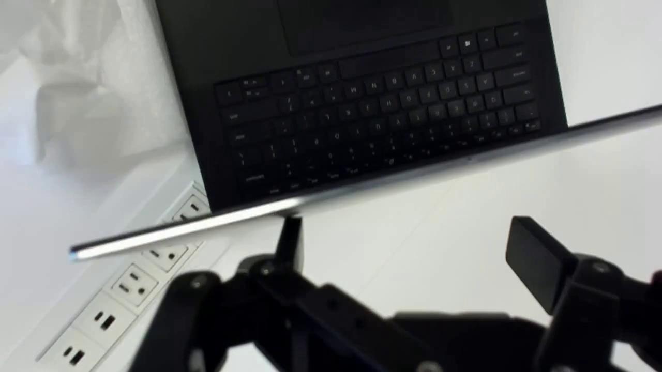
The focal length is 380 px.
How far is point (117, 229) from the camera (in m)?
0.31
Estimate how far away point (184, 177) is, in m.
0.32
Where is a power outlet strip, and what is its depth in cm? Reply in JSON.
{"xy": [102, 323], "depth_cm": 31.1}
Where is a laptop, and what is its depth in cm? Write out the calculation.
Pixel: (343, 92)
Opposite edges: (183, 107), (552, 43)
Apparent size = √((552 − 183)² + (107 − 43)²) = 375 px
Real size ≈ 33.0 cm
Distance from the camera = focal length × real size ÷ apparent size = 380 × 33.0 ÷ 375 = 33.4 cm
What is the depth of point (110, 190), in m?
0.31
